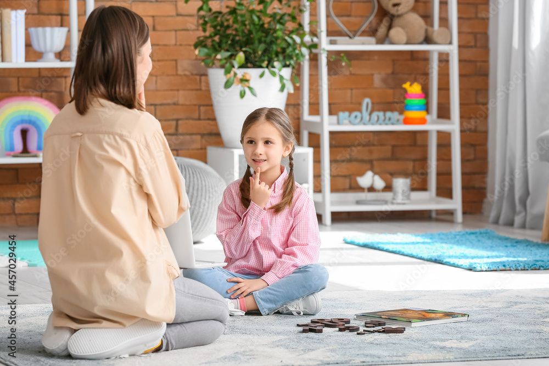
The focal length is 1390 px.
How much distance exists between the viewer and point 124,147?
260cm

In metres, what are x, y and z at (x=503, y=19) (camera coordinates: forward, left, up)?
(7.33, -1.20, 0.86)

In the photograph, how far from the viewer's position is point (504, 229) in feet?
22.8

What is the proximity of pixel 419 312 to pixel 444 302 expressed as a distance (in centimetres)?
45

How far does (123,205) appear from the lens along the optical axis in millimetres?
2618

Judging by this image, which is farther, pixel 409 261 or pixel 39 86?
pixel 39 86

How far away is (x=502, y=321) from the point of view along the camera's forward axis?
339 centimetres

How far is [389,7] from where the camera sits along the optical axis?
24.5 ft

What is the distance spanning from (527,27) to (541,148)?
1.08 meters

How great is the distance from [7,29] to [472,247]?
2317 mm

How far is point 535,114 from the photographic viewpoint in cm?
693

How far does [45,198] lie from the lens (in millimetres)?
2694

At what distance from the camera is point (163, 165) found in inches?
104

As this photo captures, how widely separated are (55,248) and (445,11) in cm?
558

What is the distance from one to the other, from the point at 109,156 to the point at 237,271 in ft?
3.97

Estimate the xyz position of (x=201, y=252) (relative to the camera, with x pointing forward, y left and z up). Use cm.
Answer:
(560, 29, -28)

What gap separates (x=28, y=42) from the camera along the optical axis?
6.98m

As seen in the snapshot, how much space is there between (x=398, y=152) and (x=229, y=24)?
1.67m

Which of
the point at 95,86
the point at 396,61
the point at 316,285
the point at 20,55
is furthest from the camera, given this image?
the point at 396,61

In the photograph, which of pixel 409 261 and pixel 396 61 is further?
pixel 396 61

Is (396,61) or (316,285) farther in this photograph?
(396,61)

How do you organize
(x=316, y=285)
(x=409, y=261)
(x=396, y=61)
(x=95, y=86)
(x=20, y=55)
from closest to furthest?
(x=95, y=86) < (x=316, y=285) < (x=409, y=261) < (x=20, y=55) < (x=396, y=61)

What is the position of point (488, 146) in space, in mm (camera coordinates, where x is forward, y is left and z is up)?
(8073, -1240, 210)
